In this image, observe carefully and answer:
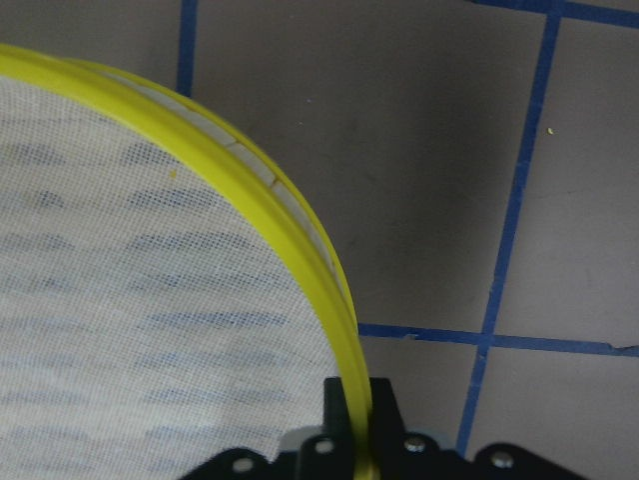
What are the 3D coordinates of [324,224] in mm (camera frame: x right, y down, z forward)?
(3, -12, 325)

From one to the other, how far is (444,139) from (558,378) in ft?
0.702

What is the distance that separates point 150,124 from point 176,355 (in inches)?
3.73

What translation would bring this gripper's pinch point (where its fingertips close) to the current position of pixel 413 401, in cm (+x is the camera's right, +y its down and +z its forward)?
(6.1, 6.8, 20.4)

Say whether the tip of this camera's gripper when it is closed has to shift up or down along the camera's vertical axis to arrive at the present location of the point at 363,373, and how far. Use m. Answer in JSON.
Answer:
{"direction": "up", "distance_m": 0.020}

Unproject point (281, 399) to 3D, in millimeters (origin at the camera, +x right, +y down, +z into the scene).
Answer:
(-15, 58, 172)

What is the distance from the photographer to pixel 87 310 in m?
0.171

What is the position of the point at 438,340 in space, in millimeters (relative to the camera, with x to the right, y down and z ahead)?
(90, 75, 353)

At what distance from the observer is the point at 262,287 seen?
0.161 metres

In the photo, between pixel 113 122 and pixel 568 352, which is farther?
pixel 568 352

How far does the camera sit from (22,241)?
16.2cm

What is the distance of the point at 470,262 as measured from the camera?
341 mm

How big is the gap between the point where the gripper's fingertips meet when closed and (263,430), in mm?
40

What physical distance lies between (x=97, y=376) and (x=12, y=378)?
1.30 inches

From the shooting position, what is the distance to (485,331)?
35.5 centimetres

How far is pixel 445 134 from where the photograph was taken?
12.48 inches

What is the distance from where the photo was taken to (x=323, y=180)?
319 mm

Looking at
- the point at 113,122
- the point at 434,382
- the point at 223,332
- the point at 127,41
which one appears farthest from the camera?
the point at 434,382

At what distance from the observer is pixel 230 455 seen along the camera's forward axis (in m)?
0.107

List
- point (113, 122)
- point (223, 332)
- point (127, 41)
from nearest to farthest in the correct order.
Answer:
point (113, 122) → point (223, 332) → point (127, 41)

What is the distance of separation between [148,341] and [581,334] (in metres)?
0.329

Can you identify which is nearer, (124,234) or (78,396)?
(124,234)

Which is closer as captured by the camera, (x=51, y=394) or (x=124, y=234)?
(x=124, y=234)

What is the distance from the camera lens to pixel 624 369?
0.371 m

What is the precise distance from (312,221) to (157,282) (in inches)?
2.48

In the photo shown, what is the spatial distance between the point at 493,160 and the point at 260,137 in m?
0.162

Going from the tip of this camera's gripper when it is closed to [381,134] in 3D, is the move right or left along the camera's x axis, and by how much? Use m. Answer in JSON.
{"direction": "right", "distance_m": 0.029}
